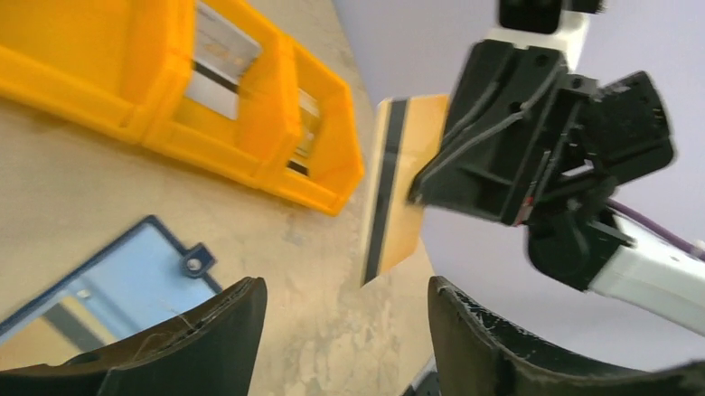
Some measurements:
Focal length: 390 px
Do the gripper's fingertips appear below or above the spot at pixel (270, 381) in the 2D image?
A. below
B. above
B. above
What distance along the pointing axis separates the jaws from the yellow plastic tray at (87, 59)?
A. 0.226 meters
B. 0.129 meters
A. 0.226 meters
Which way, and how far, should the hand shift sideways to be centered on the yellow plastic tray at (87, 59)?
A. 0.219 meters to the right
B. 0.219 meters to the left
B. 0.219 meters to the left
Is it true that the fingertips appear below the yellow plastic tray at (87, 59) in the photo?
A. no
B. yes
B. yes
